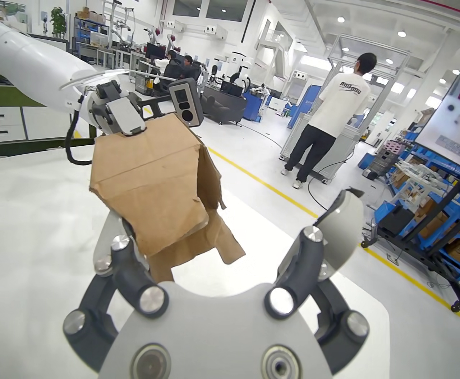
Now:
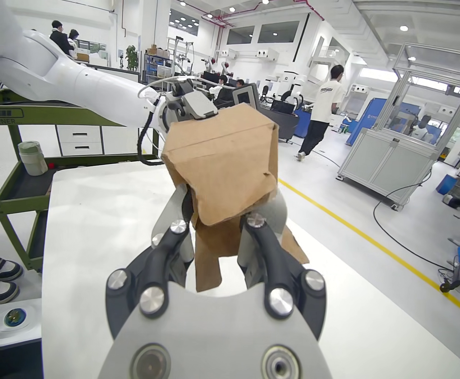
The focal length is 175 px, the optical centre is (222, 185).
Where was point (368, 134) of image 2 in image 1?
[305, 118]
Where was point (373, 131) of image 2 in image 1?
[309, 116]
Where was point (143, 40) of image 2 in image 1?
[72, 2]
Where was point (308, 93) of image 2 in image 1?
[255, 76]
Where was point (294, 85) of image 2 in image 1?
[242, 67]
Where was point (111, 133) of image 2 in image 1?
[35, 112]
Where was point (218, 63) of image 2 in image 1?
[163, 35]
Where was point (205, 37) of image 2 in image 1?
[147, 3]
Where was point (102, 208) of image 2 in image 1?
[34, 205]
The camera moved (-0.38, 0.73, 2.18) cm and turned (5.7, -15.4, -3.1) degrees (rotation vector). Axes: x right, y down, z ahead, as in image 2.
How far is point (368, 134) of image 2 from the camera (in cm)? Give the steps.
Match in image 1: (305, 118)
Lens distortion: too large to triangulate
Depth: about 247.7 cm
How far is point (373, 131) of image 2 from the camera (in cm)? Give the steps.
Match in image 1: (309, 116)
Lens distortion: too large to triangulate
Depth: about 242.4 cm
